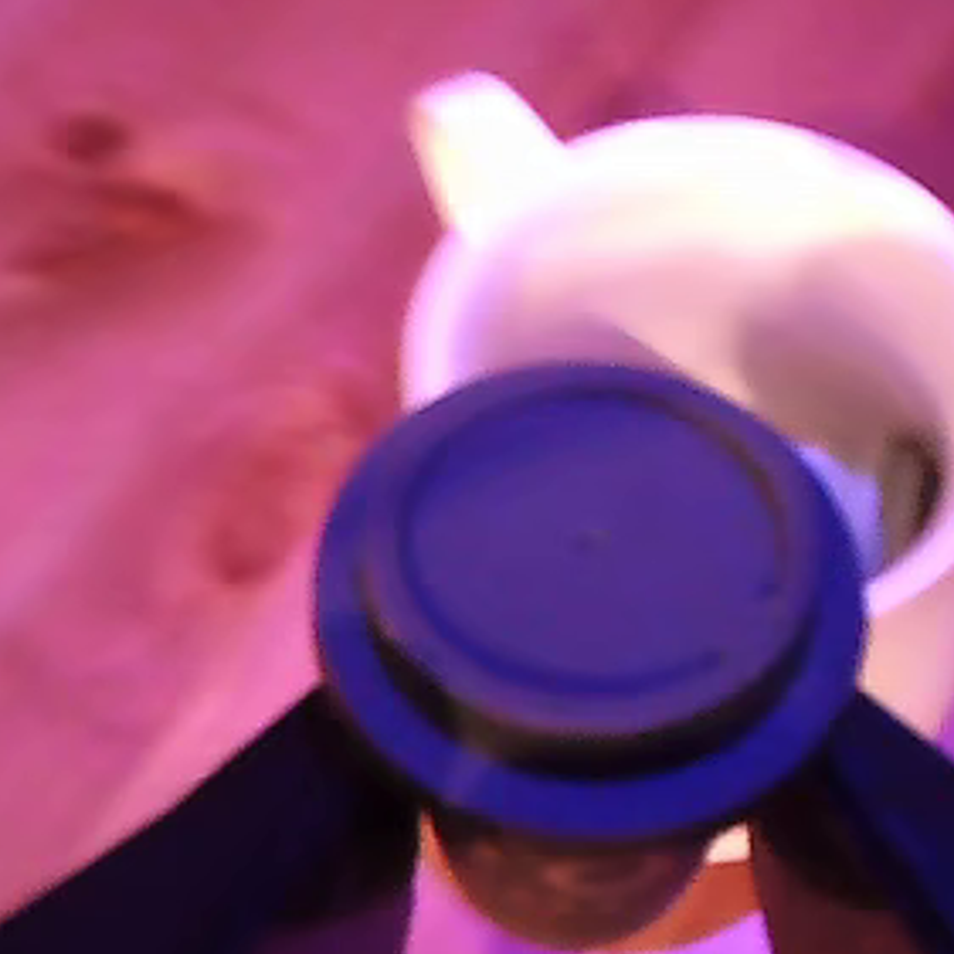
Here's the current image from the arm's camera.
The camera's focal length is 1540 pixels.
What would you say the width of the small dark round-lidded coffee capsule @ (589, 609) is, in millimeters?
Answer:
Just about 31 millimeters.
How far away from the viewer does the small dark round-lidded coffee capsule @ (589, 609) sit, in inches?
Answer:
Maybe 3.6 inches.
